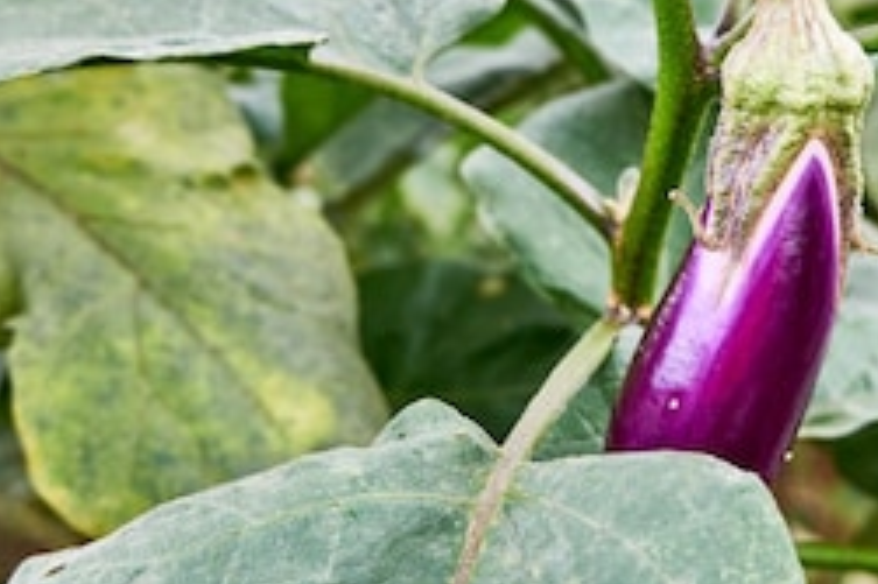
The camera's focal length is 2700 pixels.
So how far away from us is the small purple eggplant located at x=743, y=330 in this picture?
476 mm
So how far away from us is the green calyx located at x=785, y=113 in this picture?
468 mm
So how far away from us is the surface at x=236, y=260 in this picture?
630 mm
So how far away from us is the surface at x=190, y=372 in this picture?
604 mm
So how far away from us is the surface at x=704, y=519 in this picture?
450 mm
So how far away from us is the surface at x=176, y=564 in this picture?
454 mm
